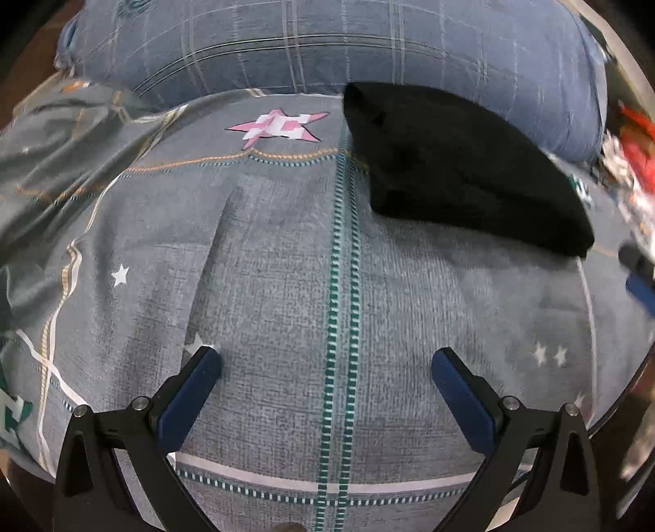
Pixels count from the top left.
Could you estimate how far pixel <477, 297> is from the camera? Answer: 0.132 m.
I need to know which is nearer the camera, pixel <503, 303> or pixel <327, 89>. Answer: Pixel <503, 303>.
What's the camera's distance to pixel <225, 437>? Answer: 0.096 m.
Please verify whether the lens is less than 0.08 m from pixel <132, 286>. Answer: No.
